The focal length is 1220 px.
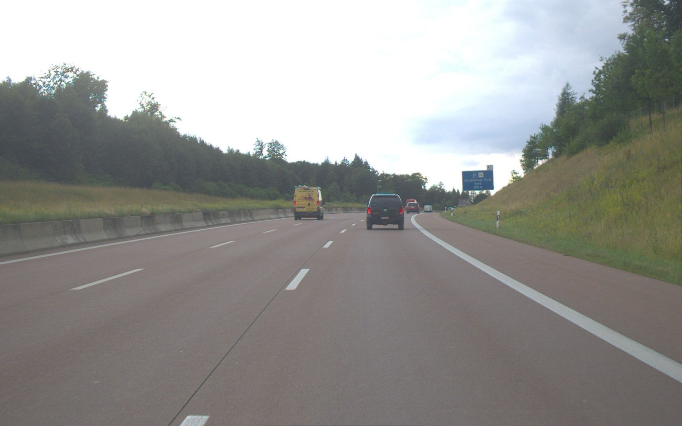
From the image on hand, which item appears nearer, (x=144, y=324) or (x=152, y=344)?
(x=152, y=344)

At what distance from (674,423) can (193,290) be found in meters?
12.0

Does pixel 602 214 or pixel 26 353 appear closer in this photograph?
pixel 26 353

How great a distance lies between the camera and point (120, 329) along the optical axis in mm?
14009

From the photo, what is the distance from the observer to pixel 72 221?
38455 millimetres

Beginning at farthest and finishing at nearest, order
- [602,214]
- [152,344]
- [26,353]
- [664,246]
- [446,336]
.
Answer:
[602,214] > [664,246] > [446,336] > [152,344] > [26,353]

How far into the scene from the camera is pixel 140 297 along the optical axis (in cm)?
1834

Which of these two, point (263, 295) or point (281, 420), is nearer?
point (281, 420)

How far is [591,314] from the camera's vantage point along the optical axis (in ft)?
52.5

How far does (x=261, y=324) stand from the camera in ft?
47.8

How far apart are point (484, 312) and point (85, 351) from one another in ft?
20.3

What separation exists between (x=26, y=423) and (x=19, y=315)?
758 centimetres

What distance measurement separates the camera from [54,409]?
28.6 ft

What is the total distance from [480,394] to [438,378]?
82cm

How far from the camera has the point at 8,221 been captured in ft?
106

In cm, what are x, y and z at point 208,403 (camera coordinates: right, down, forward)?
(-96, 142, 891)

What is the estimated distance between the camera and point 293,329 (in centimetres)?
1411

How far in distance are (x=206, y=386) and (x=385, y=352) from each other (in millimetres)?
2674

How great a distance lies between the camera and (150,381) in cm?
1005

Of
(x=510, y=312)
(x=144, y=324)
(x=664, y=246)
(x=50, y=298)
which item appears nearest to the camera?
(x=144, y=324)

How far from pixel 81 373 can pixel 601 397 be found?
4362 mm

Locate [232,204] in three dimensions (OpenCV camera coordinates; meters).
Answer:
(-6.90, -0.27, 79.22)

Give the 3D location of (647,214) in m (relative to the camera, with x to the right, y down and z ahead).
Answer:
(10.85, 0.19, 42.80)
